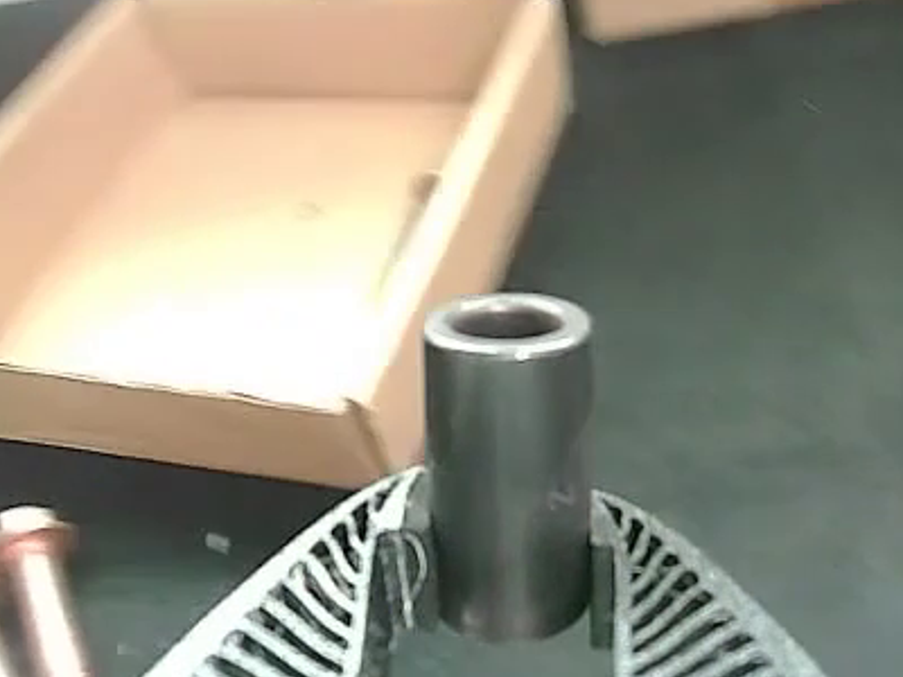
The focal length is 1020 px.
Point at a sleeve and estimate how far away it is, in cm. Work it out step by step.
Pixel: (513, 411)
Edge pixels: (509, 294), (509, 639)
Span in pixels = 639 - 294 = 345 px
True span ≈ 4.1 cm
Distance = focal length · true span / span in pixels = 1020 · 4.1 / 345 = 12.1 cm
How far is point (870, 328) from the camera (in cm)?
26.5
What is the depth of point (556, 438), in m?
0.115
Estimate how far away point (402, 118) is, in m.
0.350
